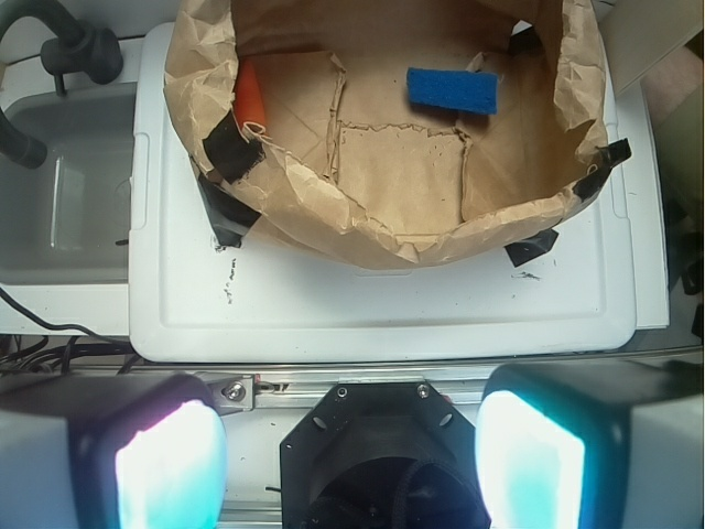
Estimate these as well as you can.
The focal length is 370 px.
Input: How far back from the lens is the white lid at [375, 310]? A rough figure will do.
Output: The picture puts the white lid at [375, 310] at a depth of 29 centimeters.
Input: I'd like the distance from the camera to the point at [673, 258]. A rough figure will do.
Output: The point at [673, 258] appears at a camera distance of 31 centimeters.
Input: Looking at this photo, would you say the point at [194, 273] is nearer to the camera than the crumpled brown paper bag at [332, 226]?
Output: No
Input: Please report the distance between the lens and the blue sponge at [452, 89]. A rough figure will do.
Output: From the look of it, the blue sponge at [452, 89] is 27 centimeters from the camera.
